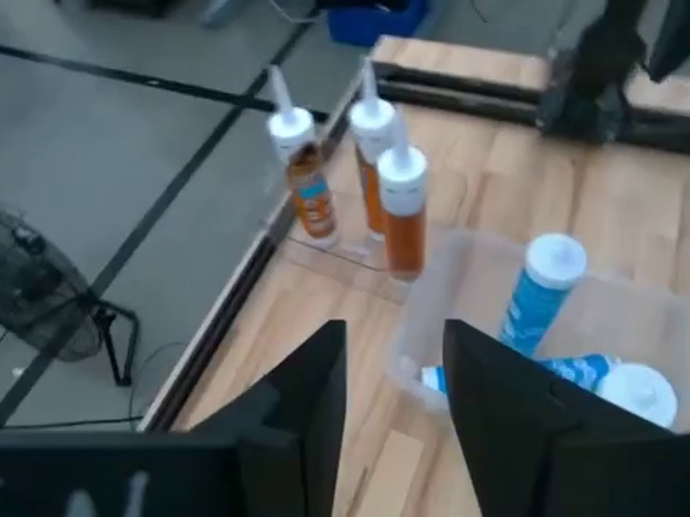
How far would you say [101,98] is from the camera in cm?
247.2

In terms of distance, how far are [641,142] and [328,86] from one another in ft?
5.87

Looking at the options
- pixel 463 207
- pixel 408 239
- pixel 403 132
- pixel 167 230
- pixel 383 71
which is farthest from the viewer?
pixel 167 230

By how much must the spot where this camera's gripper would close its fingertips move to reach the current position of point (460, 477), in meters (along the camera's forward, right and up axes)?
(0.393, 0.115, -0.220)

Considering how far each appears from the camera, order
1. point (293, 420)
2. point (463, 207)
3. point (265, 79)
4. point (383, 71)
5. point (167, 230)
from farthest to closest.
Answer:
point (265, 79)
point (167, 230)
point (383, 71)
point (463, 207)
point (293, 420)

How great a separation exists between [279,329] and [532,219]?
0.40 meters

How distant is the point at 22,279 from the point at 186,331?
503 millimetres

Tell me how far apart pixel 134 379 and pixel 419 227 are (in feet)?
4.38

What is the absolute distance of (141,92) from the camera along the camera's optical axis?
2.46 meters

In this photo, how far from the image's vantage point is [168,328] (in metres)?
1.62

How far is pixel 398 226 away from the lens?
52.3 cm

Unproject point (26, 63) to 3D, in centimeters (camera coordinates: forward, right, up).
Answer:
(273.4, -185.7, 113.6)

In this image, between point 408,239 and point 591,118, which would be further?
point 591,118

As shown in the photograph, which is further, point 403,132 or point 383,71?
point 383,71

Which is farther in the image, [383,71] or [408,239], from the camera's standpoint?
[383,71]

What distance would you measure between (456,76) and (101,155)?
192.2 centimetres

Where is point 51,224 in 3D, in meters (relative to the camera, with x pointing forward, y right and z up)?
(1.981, -1.244, 0.143)

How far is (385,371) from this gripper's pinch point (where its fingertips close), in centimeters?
48.6

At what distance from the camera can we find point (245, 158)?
81.51 inches

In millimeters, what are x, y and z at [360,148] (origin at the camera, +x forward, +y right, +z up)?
(540, 18, 127)

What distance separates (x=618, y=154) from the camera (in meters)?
0.72

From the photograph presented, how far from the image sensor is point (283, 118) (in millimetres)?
517

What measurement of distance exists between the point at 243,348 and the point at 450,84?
23.17 inches

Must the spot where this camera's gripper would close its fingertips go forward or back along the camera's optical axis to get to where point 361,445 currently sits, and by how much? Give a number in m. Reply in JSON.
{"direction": "forward", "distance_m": 0.426}

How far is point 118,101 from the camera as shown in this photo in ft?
8.00

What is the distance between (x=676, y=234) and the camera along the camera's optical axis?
632mm

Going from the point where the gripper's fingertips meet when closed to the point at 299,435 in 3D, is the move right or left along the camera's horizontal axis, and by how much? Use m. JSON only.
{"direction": "left", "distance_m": 0.018}
